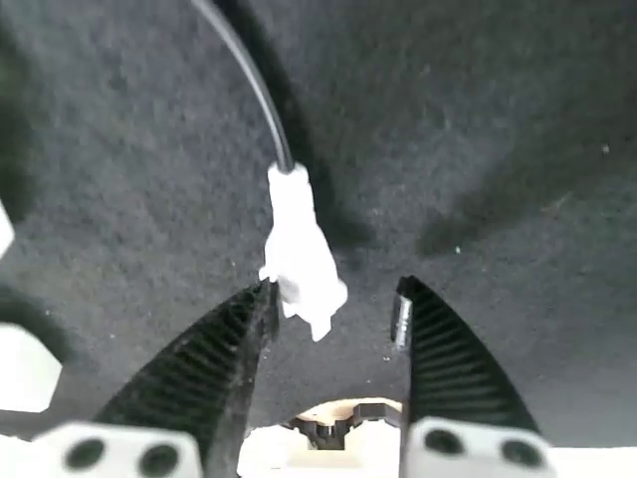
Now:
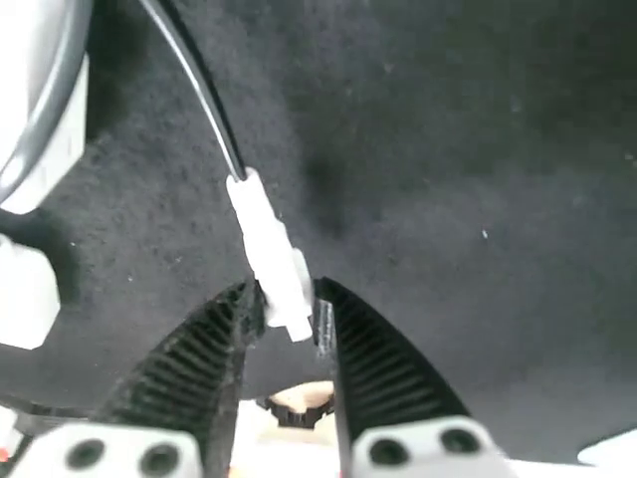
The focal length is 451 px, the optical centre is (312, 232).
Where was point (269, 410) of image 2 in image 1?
[295, 429]
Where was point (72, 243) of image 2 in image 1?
[47, 312]
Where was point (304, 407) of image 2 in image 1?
[332, 420]
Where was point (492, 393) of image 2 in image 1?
[526, 393]
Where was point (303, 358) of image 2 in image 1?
[314, 382]
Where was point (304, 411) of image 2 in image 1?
[333, 424]
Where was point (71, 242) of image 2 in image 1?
[45, 311]
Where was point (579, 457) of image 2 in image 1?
out of view
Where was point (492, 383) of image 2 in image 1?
[523, 384]
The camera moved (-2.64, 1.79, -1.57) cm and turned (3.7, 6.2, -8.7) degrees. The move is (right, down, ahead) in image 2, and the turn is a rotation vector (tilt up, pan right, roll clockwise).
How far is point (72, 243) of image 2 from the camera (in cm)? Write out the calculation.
Match in image 1: (47, 312)
Lens distortion: small
Corrected for the turn = (47, 312) rotated by (-3.7, -6.2, 8.7) degrees = (-39, 301)
Disparity in x = -39 − 72 = -111 px
Pixels from centre = -39 − 312 = -351 px
Depth = (focal length × move right − pixels from centre × move ahead) ÷ disparity = (451 × (-2.64) − (-351) × (-1.57)) ÷ (-111) = (-1190.64 − 551.07) ÷ (-111) = -1741.71 ÷ (-111) = 15.7 cm
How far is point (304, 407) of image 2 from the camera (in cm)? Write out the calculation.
Match in image 1: (332, 420)
Lens distortion: small
Corrected for the turn = (332, 420) rotated by (-3.7, -6.2, 8.7) degrees = (251, 453)
Disparity in x = 251 − 304 = -53 px
Pixels from centre = 251 − 312 = -61 px
Depth = (focal length × move right − pixels from centre × move ahead) ÷ disparity = (451 × (-2.64) − (-61) × (-1.57)) ÷ (-53) = (-1190.64 − 95.77) ÷ (-53) = -1286.41 ÷ (-53) = 24.3 cm
